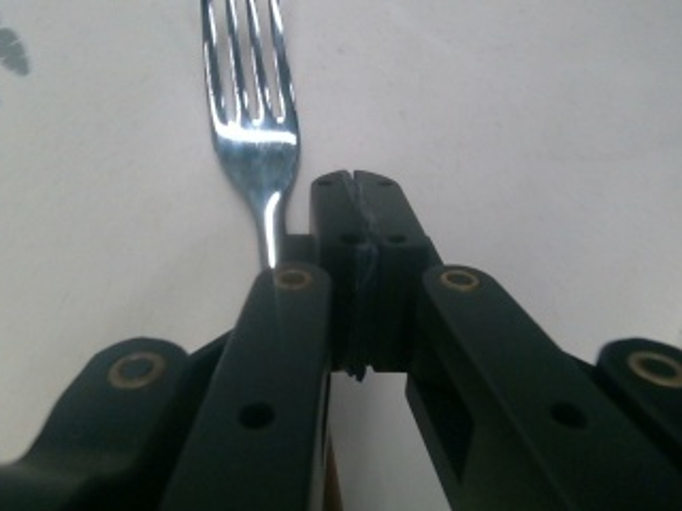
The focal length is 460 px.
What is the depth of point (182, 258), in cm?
12.2
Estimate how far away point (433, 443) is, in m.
0.078
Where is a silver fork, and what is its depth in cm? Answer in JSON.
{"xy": [254, 133], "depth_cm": 12.8}
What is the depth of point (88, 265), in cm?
11.8
